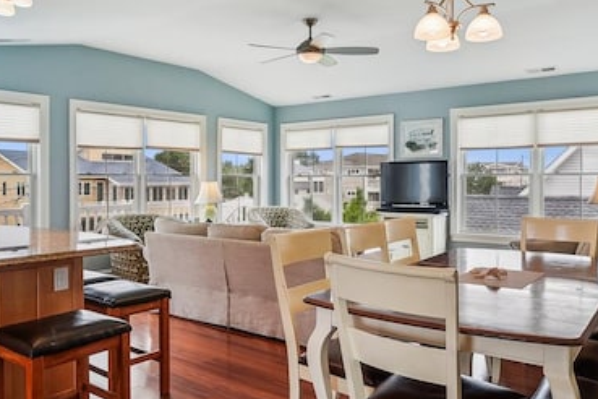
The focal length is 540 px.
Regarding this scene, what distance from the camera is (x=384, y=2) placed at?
4.83 meters

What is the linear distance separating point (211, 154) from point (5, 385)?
5.63 metres

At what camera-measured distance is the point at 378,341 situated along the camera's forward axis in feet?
5.99

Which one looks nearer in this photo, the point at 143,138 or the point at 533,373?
the point at 533,373

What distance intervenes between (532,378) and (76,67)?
18.6ft

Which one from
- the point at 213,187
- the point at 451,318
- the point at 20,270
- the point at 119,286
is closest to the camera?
the point at 451,318

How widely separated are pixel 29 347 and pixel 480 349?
5.60ft

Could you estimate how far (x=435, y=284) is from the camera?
1.62 metres

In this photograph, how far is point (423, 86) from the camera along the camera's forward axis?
765cm

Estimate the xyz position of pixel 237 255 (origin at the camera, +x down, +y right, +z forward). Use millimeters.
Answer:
(433, -484, 4272)

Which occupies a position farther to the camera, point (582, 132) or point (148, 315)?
point (582, 132)

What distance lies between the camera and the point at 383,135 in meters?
8.22

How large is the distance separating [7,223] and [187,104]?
2.92m

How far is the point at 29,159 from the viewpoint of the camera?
6035 millimetres

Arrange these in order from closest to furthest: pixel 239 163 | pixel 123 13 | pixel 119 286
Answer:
pixel 119 286 < pixel 123 13 < pixel 239 163

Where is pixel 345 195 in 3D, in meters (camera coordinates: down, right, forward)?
(-0.08, 0.75, 8.71)

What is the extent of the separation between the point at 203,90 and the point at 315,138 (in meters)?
2.04

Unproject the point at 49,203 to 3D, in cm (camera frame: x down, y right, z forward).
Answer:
(4, -281, 607)

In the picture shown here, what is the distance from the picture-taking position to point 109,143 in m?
6.70

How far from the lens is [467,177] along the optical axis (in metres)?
7.46

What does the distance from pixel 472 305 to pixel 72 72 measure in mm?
5691

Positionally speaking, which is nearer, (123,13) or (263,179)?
(123,13)

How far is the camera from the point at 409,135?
7917 mm
